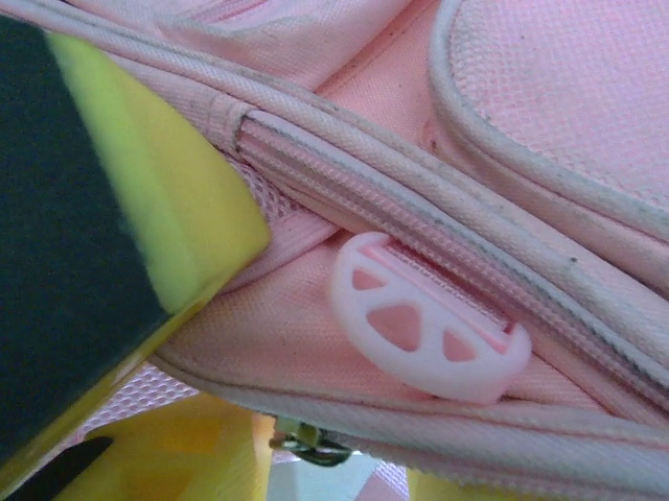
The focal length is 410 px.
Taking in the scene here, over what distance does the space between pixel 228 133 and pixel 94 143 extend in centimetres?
3.7

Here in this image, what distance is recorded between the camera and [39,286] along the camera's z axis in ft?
0.115

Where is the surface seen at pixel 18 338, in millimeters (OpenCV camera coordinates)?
(-26, 7, 33)

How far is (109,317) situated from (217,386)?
1.39 inches

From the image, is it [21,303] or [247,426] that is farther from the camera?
[247,426]

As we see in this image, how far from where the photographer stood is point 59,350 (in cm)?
3.4

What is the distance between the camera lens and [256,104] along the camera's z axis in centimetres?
8.1

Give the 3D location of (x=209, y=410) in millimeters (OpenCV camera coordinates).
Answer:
(-22, 30, 75)

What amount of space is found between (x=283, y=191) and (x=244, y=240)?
17mm

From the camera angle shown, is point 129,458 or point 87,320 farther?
point 129,458

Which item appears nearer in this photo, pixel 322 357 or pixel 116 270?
pixel 116 270

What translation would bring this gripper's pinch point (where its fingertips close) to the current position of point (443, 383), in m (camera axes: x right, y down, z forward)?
(0.015, -0.014, -0.034)

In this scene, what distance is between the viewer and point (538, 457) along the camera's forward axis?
5.4cm

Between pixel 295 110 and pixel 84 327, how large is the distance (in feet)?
0.189

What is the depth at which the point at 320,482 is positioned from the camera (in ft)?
0.459

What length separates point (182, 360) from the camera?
0.071 m

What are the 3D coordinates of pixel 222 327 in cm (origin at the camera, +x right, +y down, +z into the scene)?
(-1.9, 1.3, 7.0)

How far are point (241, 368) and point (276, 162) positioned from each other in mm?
38

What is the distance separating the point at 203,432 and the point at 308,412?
0.021 m

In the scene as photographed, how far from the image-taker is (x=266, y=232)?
69 mm

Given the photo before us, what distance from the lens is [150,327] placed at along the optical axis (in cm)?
4.0

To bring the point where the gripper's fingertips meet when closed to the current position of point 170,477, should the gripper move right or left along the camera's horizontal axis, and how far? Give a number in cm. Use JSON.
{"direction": "left", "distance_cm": 2.5}

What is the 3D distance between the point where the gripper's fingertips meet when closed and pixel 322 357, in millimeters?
31

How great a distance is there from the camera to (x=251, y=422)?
74 millimetres
